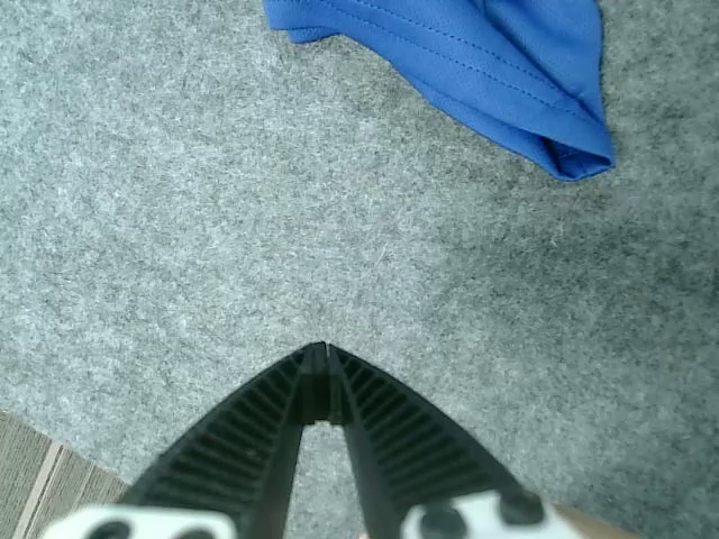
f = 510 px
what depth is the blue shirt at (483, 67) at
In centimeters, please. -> 16.8 cm
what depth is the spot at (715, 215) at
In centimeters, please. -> 18.4 cm
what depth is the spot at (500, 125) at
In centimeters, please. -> 17.6 cm
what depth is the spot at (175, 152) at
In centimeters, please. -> 21.9 cm
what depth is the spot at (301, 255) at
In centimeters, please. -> 21.4 cm
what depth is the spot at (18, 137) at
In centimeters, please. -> 23.2 cm
